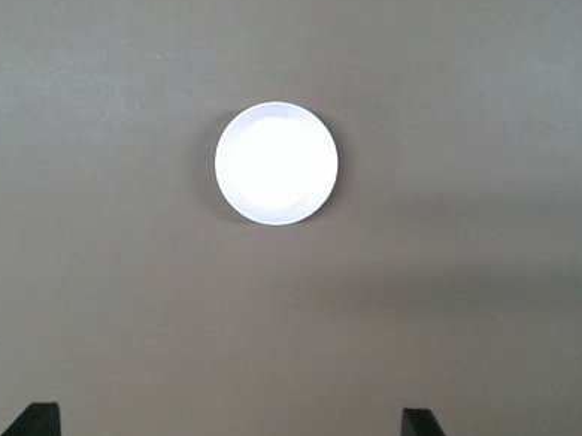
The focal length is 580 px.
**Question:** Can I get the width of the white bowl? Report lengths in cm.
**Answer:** 12.5

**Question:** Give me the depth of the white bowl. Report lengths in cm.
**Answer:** 59.9

